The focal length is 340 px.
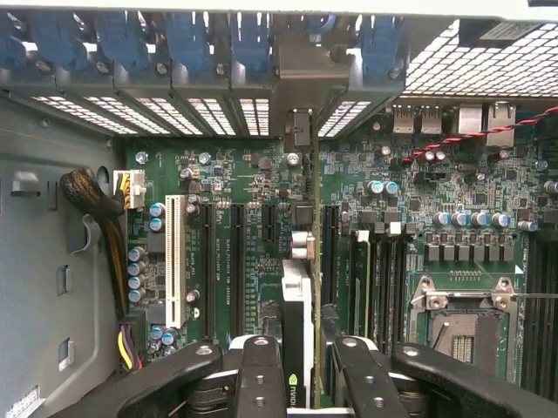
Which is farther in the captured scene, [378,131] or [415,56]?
[378,131]

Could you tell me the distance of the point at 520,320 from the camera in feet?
0.783

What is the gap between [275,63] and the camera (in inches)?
4.69

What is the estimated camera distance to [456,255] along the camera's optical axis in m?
0.232

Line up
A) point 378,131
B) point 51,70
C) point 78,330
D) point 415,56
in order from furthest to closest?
point 378,131 → point 78,330 → point 415,56 → point 51,70

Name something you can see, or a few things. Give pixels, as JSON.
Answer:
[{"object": "graphics card", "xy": [296, 304]}, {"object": "red twisted wire", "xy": [452, 139]}]

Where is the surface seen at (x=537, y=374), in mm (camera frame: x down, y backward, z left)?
(114, -240, -183)

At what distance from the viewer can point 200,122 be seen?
178 millimetres

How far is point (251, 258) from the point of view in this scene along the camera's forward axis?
0.762 ft

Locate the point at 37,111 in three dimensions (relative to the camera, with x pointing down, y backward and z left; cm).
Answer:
(-4.5, -15.0, 10.6)

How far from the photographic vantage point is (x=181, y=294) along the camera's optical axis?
0.223 meters

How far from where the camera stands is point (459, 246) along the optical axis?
0.762ft

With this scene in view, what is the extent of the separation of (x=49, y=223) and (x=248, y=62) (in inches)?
4.83

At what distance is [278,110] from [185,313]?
0.499ft

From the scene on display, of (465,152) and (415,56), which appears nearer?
(415,56)

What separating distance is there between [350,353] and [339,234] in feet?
0.444

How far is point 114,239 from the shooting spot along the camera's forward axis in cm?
21.2

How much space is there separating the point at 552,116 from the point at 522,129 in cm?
1.7
